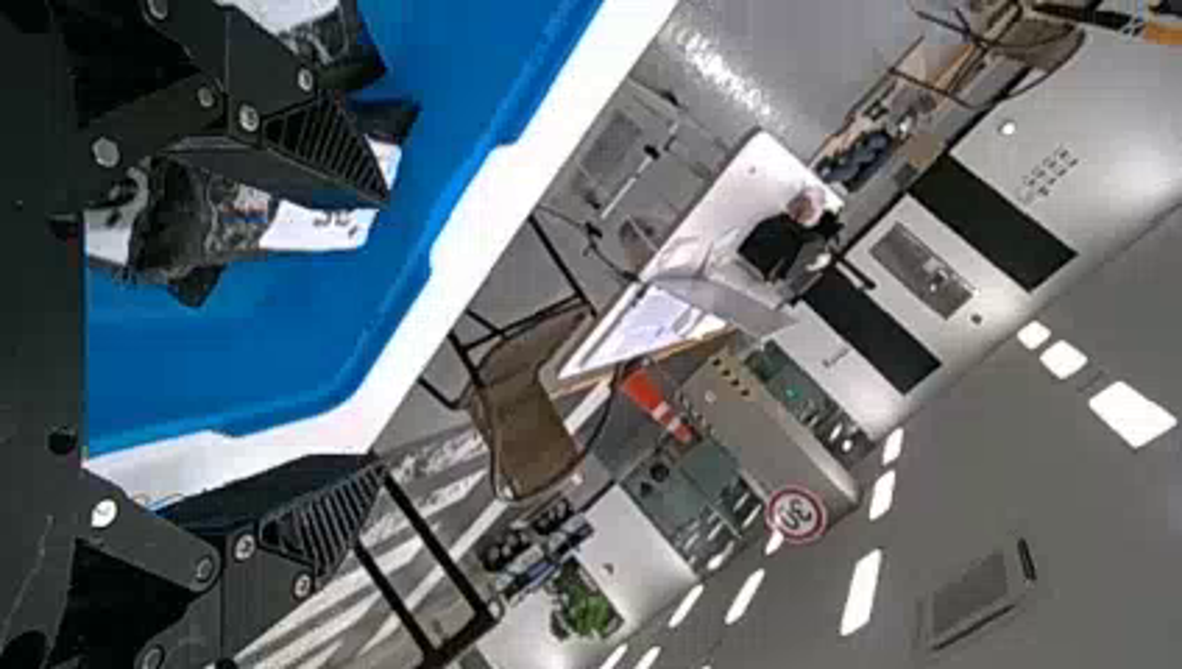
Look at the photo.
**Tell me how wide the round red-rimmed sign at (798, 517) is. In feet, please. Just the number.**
1.4

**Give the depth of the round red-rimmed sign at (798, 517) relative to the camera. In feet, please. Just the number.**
15.4

